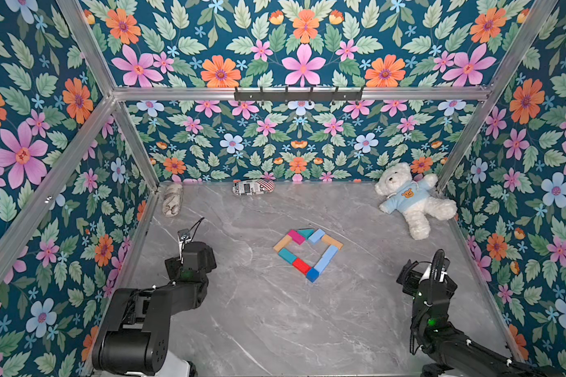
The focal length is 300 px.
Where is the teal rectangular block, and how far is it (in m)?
(285, 253), 1.017 m
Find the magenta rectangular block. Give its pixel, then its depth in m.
(296, 237), 1.050 m
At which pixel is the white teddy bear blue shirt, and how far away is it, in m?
(407, 194), 1.071 m
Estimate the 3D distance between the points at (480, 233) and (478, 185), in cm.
16.8
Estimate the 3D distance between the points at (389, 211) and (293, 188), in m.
0.377
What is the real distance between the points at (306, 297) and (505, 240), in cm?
63.8
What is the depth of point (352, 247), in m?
1.035
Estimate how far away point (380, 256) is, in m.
1.011
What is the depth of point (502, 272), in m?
0.935
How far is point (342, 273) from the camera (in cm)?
97.3
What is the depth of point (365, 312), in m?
0.891
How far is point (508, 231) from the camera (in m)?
0.912
